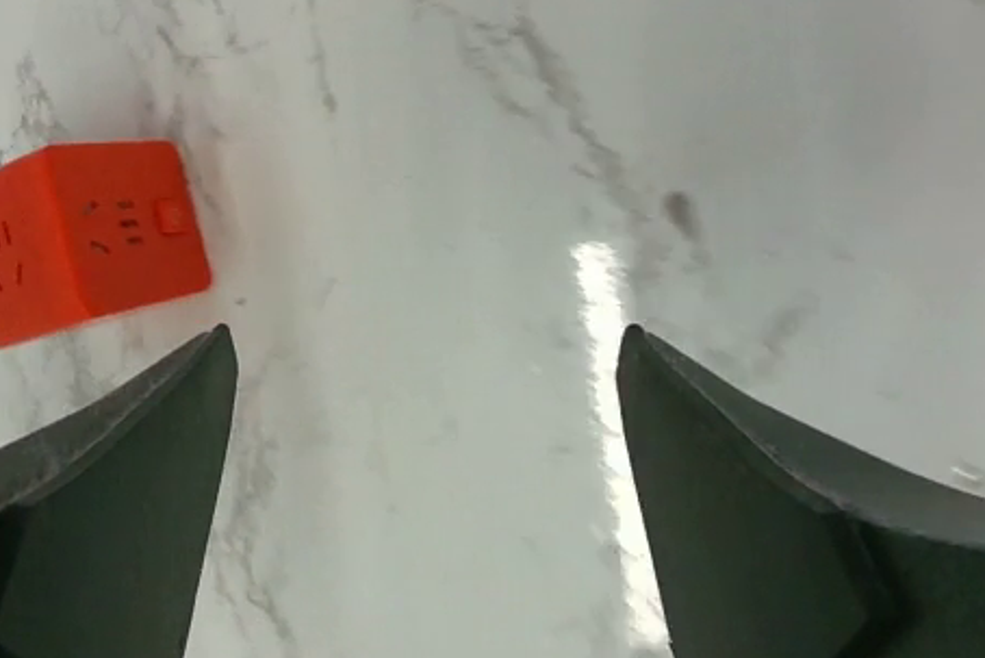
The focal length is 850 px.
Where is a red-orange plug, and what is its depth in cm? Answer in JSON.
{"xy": [74, 233], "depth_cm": 27.4}
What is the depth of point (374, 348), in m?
0.289
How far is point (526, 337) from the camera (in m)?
0.261
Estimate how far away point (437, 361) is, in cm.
27.8
